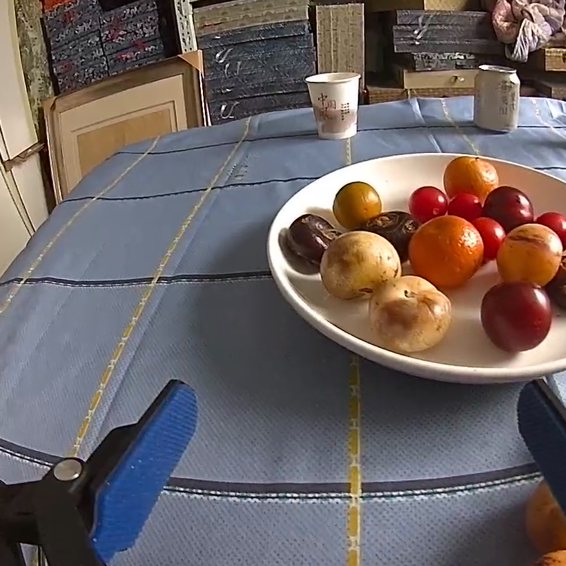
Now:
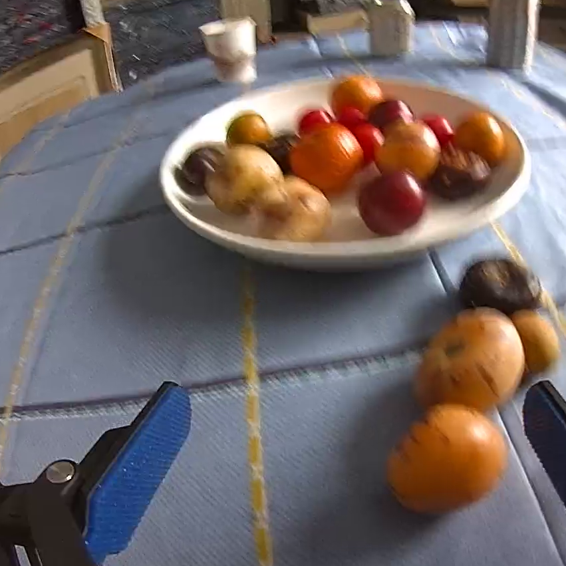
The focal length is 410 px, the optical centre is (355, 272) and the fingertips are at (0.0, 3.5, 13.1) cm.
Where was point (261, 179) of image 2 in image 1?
[382, 271]
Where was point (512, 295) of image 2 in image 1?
out of view
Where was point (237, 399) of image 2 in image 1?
[336, 508]
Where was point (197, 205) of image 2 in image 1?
[302, 282]
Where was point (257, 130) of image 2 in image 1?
[369, 204]
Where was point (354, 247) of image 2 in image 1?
[478, 363]
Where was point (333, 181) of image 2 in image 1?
[453, 277]
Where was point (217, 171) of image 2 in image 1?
[332, 251]
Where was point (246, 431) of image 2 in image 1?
[344, 544]
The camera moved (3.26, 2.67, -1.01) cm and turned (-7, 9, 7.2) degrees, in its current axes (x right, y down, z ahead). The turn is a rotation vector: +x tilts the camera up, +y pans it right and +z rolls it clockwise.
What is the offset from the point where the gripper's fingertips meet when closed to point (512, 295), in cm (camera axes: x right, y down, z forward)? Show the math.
Same point in image 1: out of view, so can't triangulate
Depth by eye ≈ 18.3 cm
Right of the camera ≈ 7.4 cm
Down from the camera ≈ 1.1 cm
From the fingertips = (right, down, depth) − fingertips = (7.4, 1.1, 18.3) − (0.0, 3.5, 13.1) = (7.4, -2.4, 5.2) cm
If I closed now, would that point be between the fingertips? no
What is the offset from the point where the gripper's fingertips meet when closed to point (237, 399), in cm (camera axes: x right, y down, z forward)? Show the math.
Same point in image 1: (336, 508)
Lens distortion: too large to triangulate
Depth by eye ≈ 17.6 cm
Right of the camera ≈ -5.4 cm
Down from the camera ≈ 5.8 cm
From the fingertips = (right, down, depth) − fingertips = (-5.4, 5.8, 17.6) − (0.0, 3.5, 13.1) = (-5.4, 2.3, 4.5) cm
If I closed now, would that point be between the fingertips? no
